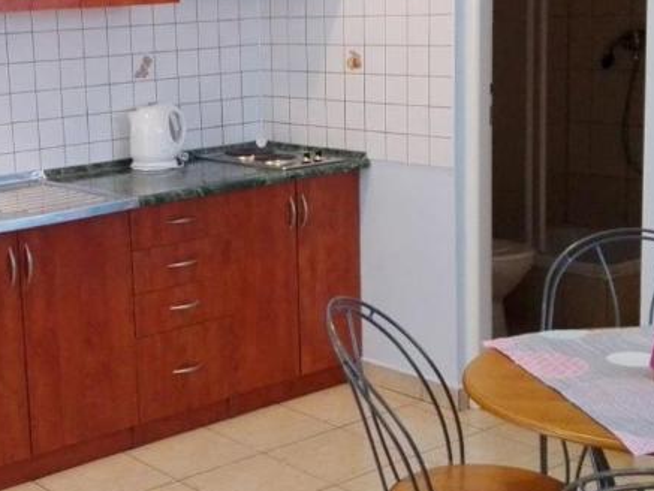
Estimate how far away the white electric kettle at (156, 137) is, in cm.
437.5
